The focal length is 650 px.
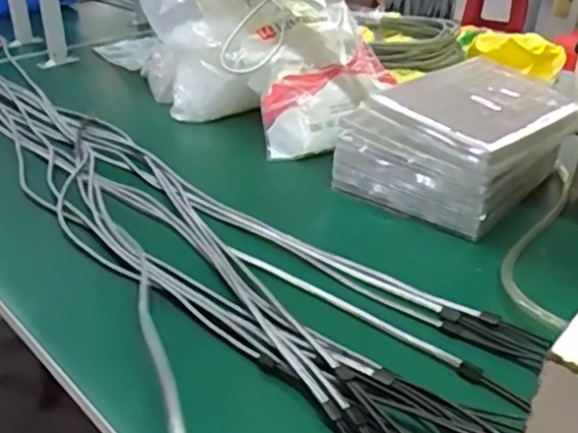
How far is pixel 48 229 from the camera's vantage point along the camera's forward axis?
0.839 meters

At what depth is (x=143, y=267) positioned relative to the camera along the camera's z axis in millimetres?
699

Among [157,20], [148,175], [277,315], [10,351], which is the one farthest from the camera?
[10,351]

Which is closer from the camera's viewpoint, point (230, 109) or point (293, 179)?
point (293, 179)

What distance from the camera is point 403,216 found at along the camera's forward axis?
33.14 inches

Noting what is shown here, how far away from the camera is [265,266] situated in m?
0.745

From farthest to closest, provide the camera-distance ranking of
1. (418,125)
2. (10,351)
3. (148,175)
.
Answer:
(10,351), (148,175), (418,125)

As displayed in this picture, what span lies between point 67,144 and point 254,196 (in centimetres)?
33.8

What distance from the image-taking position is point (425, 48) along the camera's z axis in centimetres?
132.9

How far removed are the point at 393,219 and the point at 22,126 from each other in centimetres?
64.2

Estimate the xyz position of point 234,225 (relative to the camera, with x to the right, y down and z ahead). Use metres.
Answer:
(-0.068, 0.012, 0.813)

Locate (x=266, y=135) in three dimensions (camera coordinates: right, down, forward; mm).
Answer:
(-35, -127, 1011)

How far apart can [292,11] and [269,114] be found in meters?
0.271

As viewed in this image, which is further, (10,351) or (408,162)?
(10,351)

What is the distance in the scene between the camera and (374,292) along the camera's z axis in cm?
71.4

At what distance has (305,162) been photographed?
99.8cm

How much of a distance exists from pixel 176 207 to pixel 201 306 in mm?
214

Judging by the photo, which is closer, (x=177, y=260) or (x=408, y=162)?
(x=177, y=260)

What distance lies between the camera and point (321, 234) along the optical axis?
34.65 inches

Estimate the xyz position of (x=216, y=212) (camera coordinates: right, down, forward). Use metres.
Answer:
(-0.095, -0.006, 0.845)

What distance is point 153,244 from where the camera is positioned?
0.738 m

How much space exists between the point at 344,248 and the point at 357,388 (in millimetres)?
332

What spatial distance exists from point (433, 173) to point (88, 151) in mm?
506
